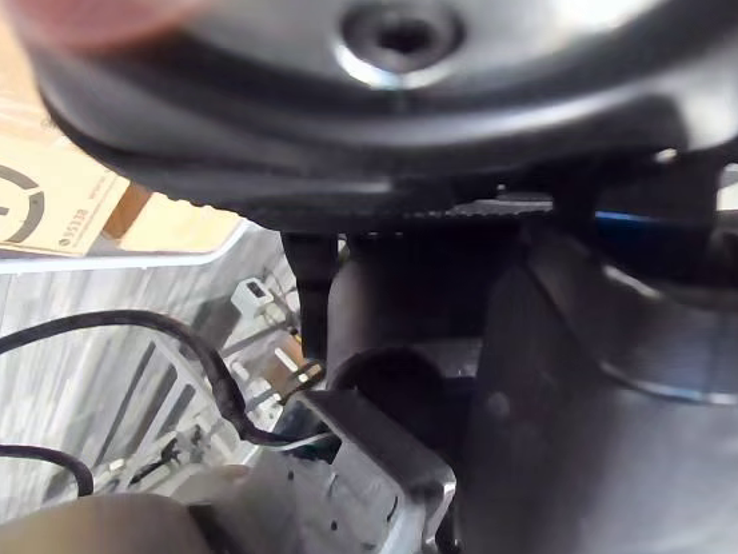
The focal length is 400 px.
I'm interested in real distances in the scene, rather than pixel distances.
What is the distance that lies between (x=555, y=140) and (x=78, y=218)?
0.480m

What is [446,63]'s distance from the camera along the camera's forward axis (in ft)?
0.144

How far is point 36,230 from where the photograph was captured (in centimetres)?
39.5

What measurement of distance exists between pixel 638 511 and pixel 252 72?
7.1 cm

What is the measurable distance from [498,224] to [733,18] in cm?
6.1

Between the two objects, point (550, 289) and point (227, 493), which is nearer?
point (550, 289)

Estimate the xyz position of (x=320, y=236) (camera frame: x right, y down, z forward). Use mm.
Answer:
(-14, -11, 119)

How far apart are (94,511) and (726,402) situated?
0.140 m

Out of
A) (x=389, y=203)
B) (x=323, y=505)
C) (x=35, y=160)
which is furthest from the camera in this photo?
(x=35, y=160)

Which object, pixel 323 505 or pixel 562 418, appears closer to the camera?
pixel 562 418

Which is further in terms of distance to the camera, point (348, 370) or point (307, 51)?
point (348, 370)

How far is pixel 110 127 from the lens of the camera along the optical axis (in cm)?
5.2

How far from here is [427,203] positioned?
0.066 meters

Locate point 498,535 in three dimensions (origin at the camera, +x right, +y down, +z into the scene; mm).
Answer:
(22, 45, 65)

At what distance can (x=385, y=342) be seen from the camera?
115 mm

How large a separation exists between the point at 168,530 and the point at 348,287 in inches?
3.29

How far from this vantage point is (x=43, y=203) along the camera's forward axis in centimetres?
38.5

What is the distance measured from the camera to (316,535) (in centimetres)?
10.2

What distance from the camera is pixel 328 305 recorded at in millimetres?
135

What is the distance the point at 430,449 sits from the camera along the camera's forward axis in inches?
4.25

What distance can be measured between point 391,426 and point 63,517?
0.089 metres

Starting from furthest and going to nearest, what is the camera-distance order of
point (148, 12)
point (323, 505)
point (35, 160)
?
point (35, 160) → point (323, 505) → point (148, 12)

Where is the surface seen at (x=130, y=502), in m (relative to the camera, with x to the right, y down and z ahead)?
(-0.067, 0.064, 0.114)
